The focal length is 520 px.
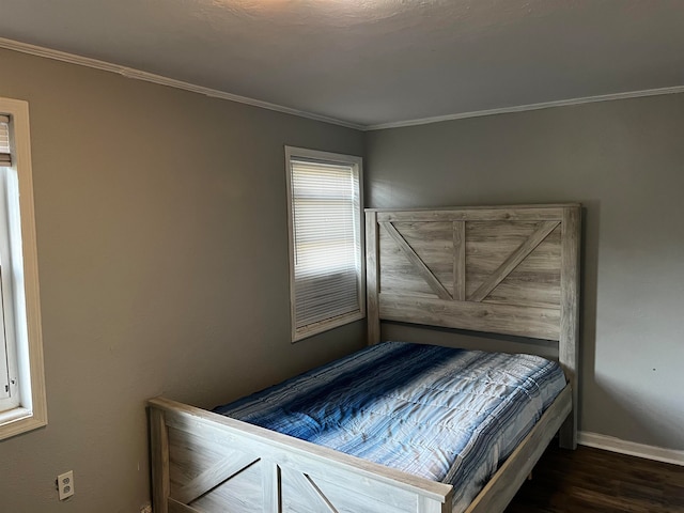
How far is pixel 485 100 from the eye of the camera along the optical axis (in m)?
3.43

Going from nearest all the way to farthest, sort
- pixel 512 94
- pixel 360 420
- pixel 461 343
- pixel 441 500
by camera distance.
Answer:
1. pixel 441 500
2. pixel 360 420
3. pixel 512 94
4. pixel 461 343

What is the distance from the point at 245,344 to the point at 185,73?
1.62 m

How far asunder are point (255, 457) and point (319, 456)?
36cm

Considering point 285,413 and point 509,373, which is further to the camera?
point 509,373

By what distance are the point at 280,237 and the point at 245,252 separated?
349 mm

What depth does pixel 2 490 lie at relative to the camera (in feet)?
7.16

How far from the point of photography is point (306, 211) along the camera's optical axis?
12.6ft

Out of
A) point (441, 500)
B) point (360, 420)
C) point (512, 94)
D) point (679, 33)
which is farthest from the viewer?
point (512, 94)

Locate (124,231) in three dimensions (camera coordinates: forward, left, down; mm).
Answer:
(2592, 1077, -124)

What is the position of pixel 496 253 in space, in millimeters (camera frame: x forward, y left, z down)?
(3754, -1107, -19)

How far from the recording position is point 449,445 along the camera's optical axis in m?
2.35

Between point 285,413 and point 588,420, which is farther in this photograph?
point 588,420

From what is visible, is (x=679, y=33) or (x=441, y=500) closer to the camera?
(x=441, y=500)

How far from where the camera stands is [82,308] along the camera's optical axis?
2.43 metres

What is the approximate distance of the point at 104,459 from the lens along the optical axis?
2.54 m

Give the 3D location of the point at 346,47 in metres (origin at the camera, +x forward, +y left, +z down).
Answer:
(2.27, -0.02, -0.91)

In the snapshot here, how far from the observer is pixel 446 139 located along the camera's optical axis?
4020 millimetres

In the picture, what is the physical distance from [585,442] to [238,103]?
3260 millimetres

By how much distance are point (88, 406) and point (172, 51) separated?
1.67 metres

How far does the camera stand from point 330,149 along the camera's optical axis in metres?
4.02

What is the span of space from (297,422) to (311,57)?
178 cm

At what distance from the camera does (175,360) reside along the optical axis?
2.86 m
